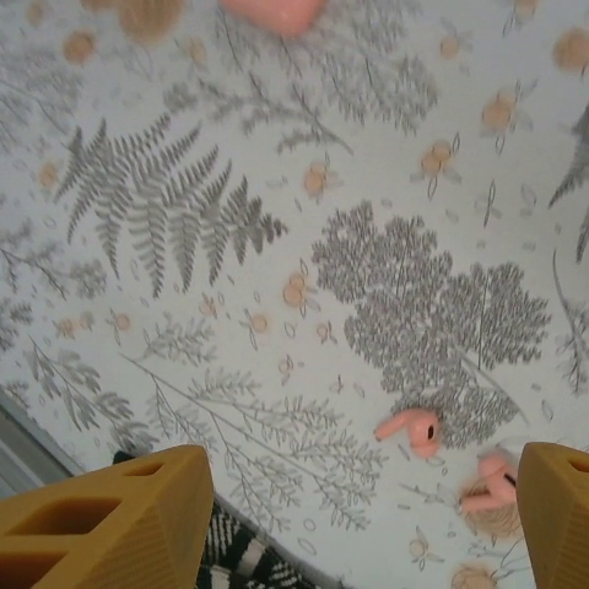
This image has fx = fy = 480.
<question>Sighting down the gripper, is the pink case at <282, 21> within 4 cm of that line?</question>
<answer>Nope</answer>
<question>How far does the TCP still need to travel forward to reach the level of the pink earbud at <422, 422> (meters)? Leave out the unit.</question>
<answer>0.104</answer>
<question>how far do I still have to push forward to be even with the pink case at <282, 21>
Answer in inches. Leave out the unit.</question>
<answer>8.2</answer>
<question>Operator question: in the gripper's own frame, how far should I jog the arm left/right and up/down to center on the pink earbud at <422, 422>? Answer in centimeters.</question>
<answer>right 2.7; down 8.0</answer>
